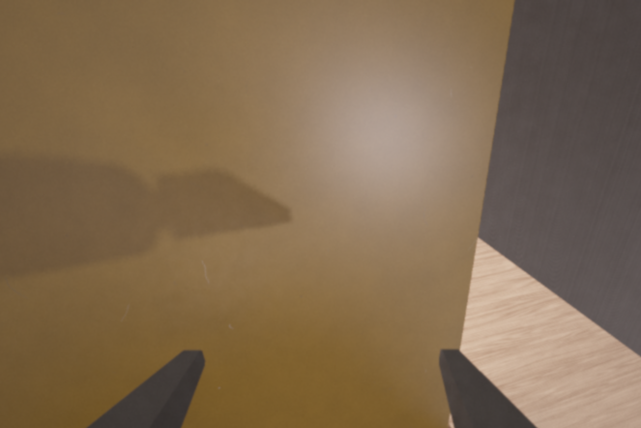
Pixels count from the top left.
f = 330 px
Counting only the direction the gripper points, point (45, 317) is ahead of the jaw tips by five centimetres.
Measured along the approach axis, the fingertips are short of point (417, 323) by eleven centimetres.
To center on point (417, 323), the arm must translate right.
